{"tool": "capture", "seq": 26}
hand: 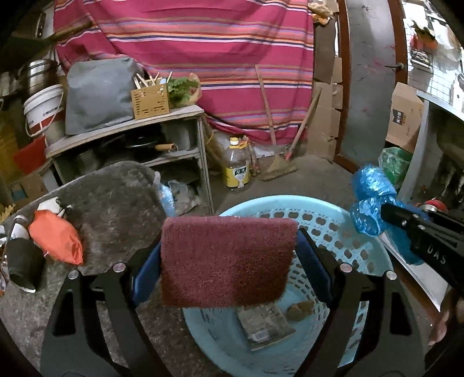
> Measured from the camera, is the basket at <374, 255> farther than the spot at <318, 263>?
yes
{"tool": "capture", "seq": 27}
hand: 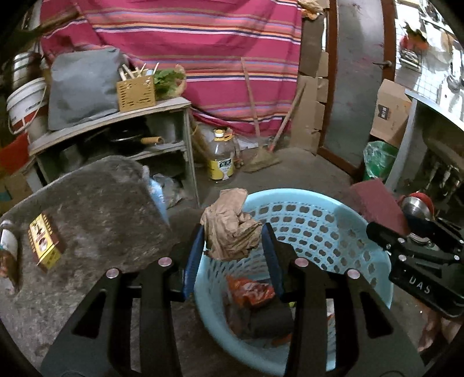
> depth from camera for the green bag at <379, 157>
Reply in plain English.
That's 64.8 cm.
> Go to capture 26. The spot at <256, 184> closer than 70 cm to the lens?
no
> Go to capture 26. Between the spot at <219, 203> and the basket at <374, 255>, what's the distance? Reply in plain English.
roughly 91.2 cm
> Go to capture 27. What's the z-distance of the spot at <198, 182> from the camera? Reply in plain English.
Its depth is about 111.7 cm.
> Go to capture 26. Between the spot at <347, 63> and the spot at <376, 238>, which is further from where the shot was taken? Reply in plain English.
That's the spot at <347, 63>.
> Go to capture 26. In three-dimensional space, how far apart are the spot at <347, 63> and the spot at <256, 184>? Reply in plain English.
About 122.2 cm.
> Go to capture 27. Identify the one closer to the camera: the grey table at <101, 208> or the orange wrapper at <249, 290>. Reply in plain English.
The grey table is closest.
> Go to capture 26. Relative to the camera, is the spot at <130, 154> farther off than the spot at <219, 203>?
no
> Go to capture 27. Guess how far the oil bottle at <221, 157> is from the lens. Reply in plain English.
It's about 104.1 cm away.
